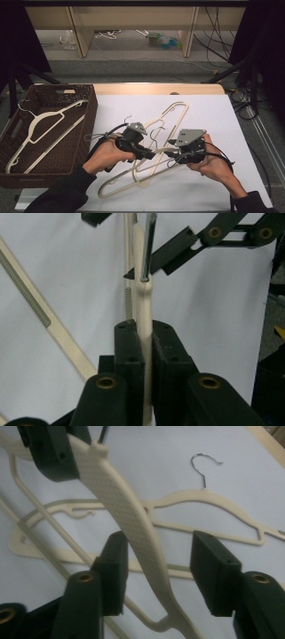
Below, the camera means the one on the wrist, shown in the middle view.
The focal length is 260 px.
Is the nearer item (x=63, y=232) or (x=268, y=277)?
(x=63, y=232)

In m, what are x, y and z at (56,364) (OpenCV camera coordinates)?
(-0.067, 0.035, 0.197)

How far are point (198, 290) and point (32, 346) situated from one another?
6.93 inches

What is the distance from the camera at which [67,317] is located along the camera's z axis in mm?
217

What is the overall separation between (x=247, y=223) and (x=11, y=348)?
331 millimetres

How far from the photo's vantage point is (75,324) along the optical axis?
0.710 ft

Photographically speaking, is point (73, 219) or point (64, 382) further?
point (73, 219)

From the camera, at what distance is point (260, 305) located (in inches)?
12.00

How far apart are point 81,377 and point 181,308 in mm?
121

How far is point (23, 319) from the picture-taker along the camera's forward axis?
20.2cm

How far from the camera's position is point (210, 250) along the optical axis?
0.315 metres

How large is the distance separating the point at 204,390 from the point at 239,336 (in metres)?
0.223

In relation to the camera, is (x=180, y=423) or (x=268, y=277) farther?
(x=268, y=277)

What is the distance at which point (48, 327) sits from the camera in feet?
0.673

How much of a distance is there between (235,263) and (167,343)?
0.269 meters

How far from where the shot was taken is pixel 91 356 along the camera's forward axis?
0.688 ft

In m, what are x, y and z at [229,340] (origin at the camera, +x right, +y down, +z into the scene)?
(0.087, 0.022, 0.268)

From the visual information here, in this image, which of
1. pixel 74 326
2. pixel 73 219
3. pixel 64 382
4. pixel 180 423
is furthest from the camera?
pixel 73 219

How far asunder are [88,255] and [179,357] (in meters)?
0.199

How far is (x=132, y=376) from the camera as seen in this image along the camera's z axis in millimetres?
76

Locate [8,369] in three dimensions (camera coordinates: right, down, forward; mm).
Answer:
(-99, 37, 183)

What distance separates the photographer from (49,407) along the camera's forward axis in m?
0.182

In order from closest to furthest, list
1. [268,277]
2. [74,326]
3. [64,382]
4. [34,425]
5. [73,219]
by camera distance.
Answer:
[34,425], [64,382], [74,326], [73,219], [268,277]
